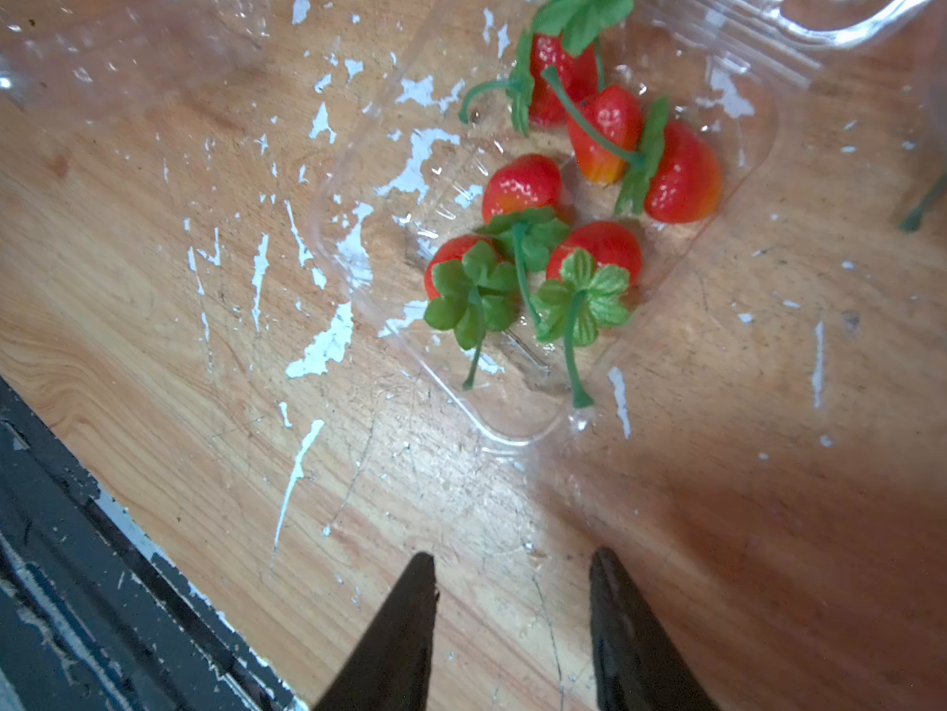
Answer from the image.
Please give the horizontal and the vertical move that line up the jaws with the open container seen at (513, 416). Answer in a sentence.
Move the gripper 0.1 inches left and 0.2 inches up.
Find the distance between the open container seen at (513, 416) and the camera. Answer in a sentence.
The camera is 5.4 inches from the open container seen at (513, 416).
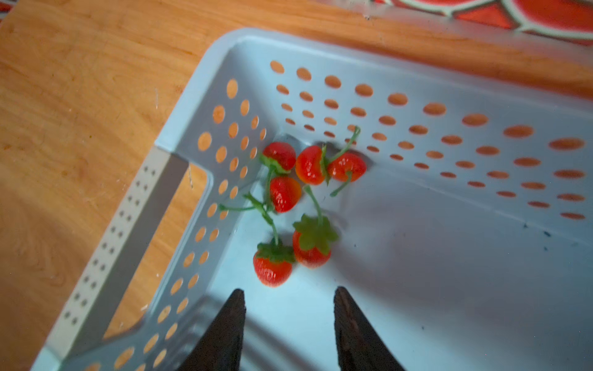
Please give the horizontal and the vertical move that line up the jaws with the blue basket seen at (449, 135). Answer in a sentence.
Move the gripper 3.0 inches right and 2.4 inches up.
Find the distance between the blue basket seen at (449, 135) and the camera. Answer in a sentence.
The camera is 4.0 inches from the blue basket seen at (449, 135).
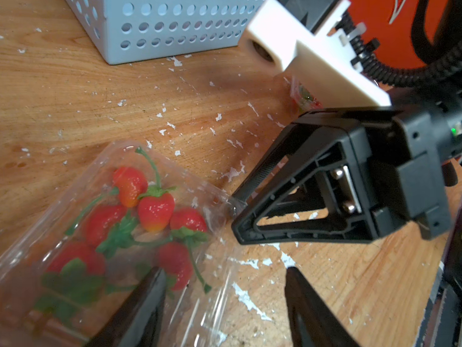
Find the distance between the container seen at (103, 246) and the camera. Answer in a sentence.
The camera is 5.0 inches from the container seen at (103, 246).
